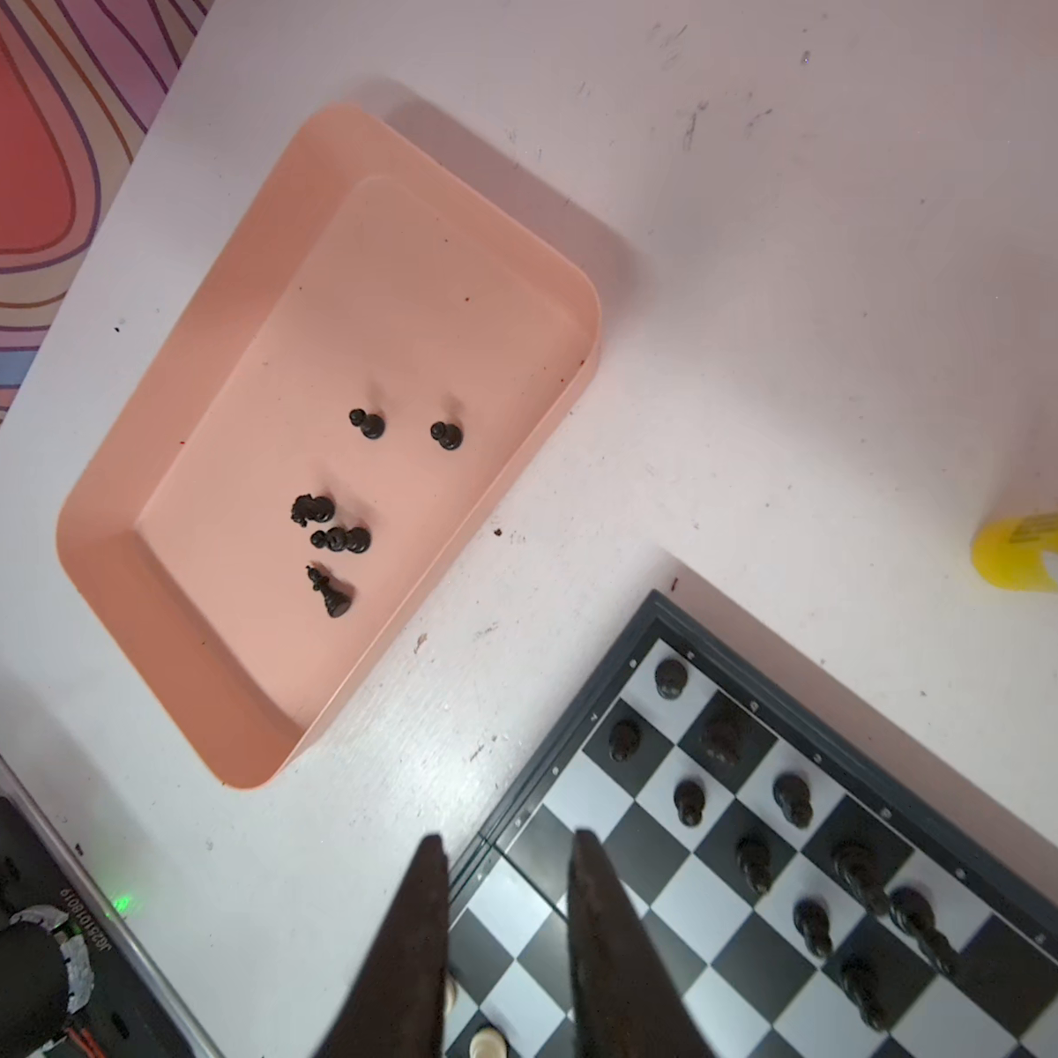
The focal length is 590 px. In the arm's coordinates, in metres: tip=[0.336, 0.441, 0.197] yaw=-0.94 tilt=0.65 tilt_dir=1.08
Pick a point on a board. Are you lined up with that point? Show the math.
Board: at (1039, 994)
Where the gripper would land if lowered straight down: (616, 700)
Error right in the image ~ 0.138 m
Error up in the image ~ -0.084 m
Image right, in the arm's axes = (cos(yaw), sin(yaw)) = (cos(-0.94), sin(-0.94)) = (0.590, -0.808)
Image up, in the arm's axes = (-sin(yaw), cos(yaw)) = (0.808, 0.590)
Move = error right * image right + error up * image up = 0.138 * (0.590, -0.808) + (-0.084) * (0.808, 0.590) = (0.014, -0.161) m
Goal = tip + move = (0.336, 0.441) + (0.014, -0.161) = (0.350, 0.280) m
Length of the move = sqrt(0.014**2 + (-0.161)**2) = 0.162 m
Lined up (within 0.02 m)? 0.162 >= 0.02, so no
